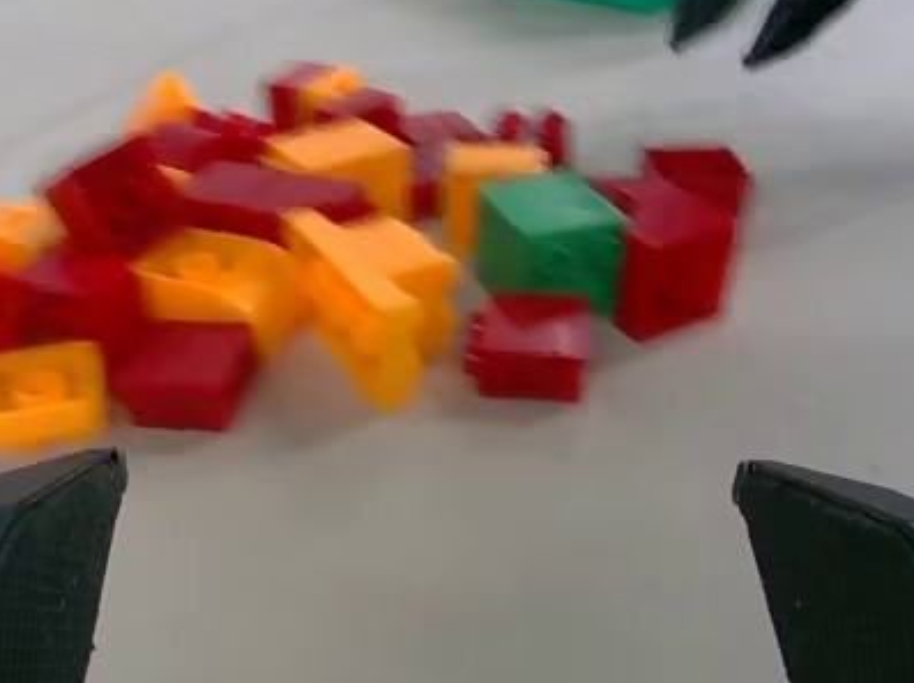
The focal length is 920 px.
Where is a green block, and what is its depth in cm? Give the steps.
Position in the image: (549, 233)
Edge pixels: (482, 225), (623, 250)
Apparent size = sqrt((623 - 482)^2 + (250 - 225)^2) = 143 px
Real size ≈ 4.2 cm
Distance from the camera = focal length * real size / apparent size = 920 * 4.2 / 143 = 27.0 cm
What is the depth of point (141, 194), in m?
0.26
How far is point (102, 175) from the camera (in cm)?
25.5
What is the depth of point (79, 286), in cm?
24.2
